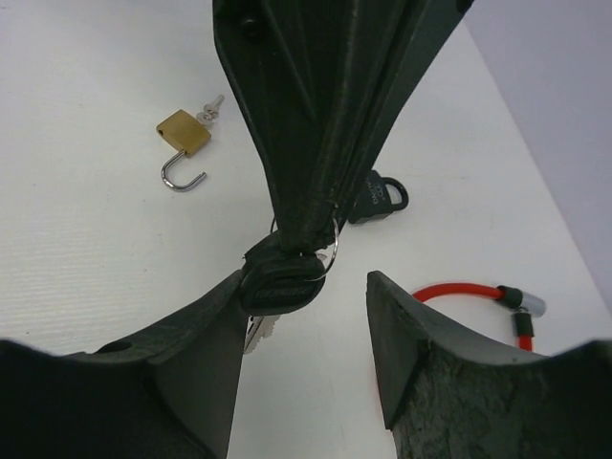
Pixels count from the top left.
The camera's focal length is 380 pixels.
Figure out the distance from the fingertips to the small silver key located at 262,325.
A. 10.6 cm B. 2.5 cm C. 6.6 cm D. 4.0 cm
B
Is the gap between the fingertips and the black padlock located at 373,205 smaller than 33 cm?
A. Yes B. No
A
